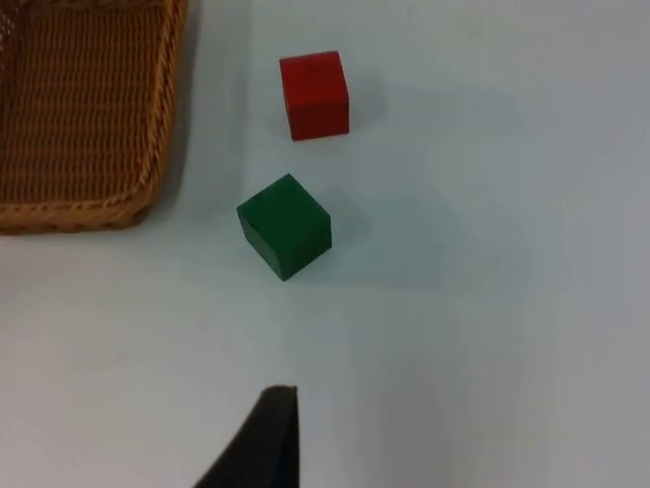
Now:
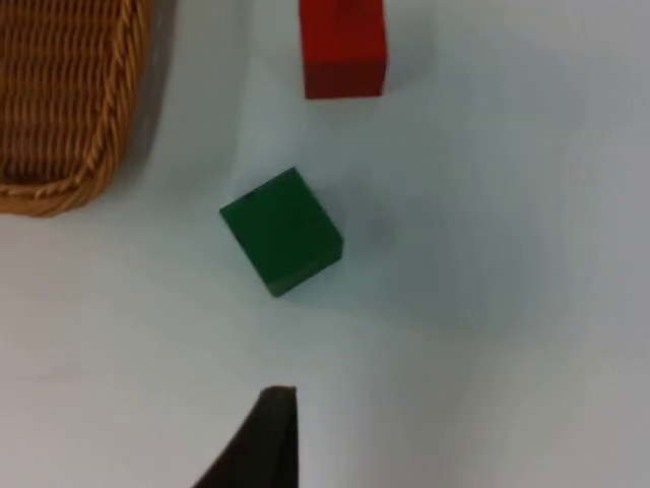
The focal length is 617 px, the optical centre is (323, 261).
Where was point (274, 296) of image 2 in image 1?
[283, 280]
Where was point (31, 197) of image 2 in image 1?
[101, 207]
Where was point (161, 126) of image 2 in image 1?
[187, 171]
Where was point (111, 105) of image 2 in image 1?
[154, 142]
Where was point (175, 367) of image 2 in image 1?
[211, 339]
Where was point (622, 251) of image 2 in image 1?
[547, 217]
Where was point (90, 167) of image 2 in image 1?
[143, 182]
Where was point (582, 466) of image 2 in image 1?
[544, 376]
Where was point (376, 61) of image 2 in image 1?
[340, 100]
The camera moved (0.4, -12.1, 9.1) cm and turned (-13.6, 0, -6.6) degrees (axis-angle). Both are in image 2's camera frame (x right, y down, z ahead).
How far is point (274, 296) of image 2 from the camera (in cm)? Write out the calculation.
Match in image 1: (283, 280)
Lens distortion: small
With the camera's turn undone = (283, 280) rotated by (13.6, 0, 6.6) degrees = (289, 127)
Parallax in y = 127 - 296 = -169 px
Pixels from centre = 127 - 261 = -134 px
Depth = (focal length * move down - pixels from centre * move ahead) / parallax = (617 * (-12.1) - (-134) * 9.1) / (-169) = (-7465.7 - (-1219.4)) / (-169) = -6246.3 / (-169) = 37.0 cm
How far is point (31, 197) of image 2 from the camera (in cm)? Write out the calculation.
Match in image 1: (101, 207)
Lens distortion: small
With the camera's turn undone = (101, 207) rotated by (13.6, 0, 6.6) degrees = (105, 26)
Parallax in y = 26 - 197 = -171 px
Pixels from centre = 26 - 261 = -235 px
Depth = (focal length * move down - pixels from centre * move ahead) / parallax = (617 * (-12.1) - (-235) * 9.1) / (-171) = (-7465.7 - (-2138.5)) / (-171) = -5327.2 / (-171) = 31.2 cm
